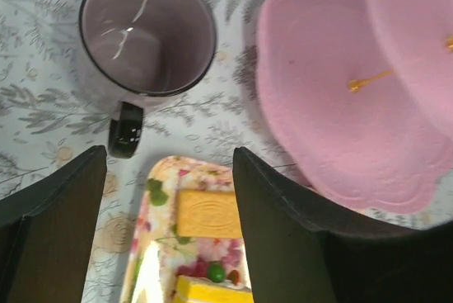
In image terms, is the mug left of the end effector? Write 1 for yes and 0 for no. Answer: 1
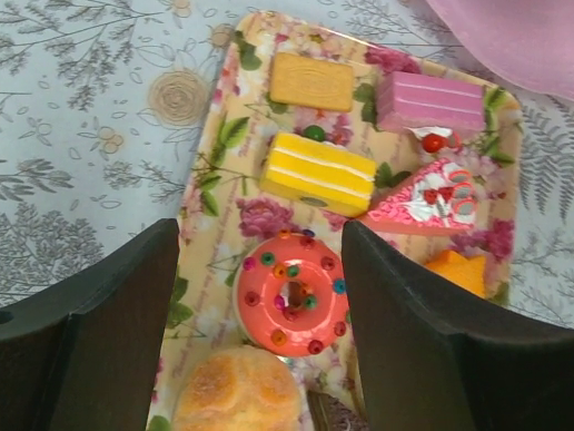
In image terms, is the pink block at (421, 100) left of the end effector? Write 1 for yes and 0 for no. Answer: 0
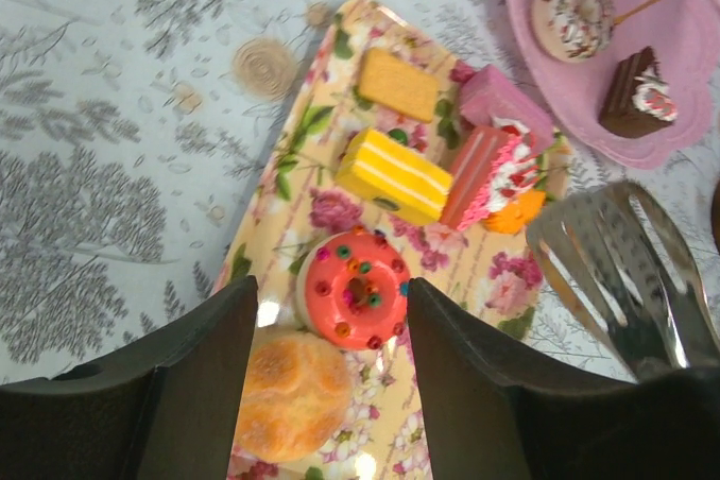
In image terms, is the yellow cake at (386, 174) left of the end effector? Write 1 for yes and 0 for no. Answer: 0
